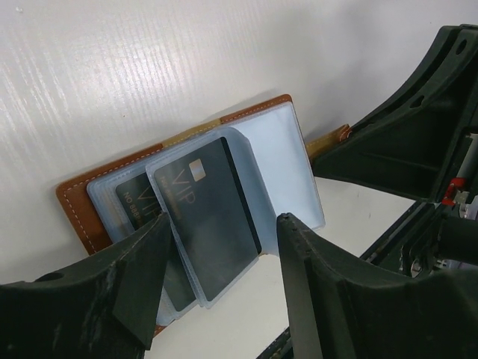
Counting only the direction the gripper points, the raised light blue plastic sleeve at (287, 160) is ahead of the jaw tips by 5.9 centimetres.
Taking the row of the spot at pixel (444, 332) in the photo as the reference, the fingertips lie above it.
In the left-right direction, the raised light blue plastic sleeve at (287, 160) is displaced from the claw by 3.9 centimetres to the right.
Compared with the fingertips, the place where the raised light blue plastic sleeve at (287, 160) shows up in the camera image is higher.
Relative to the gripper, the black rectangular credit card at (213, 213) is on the left.
